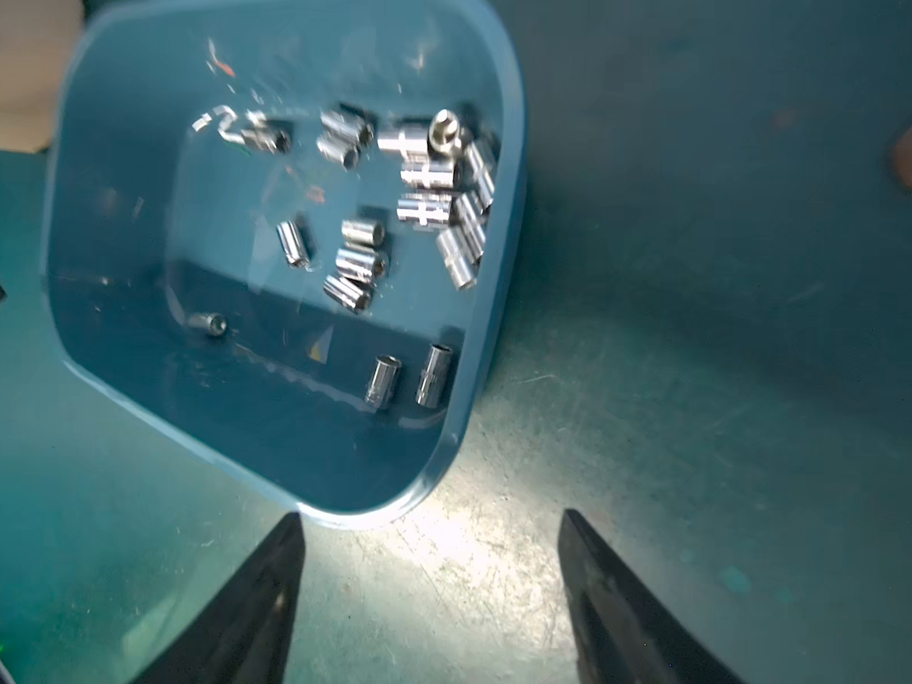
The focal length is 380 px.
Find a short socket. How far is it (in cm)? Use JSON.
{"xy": [383, 381], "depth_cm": 18.7}
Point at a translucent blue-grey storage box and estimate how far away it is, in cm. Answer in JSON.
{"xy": [166, 205], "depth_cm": 25.2}
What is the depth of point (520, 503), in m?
0.17
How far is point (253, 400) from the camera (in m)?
0.19
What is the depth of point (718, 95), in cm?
13.5
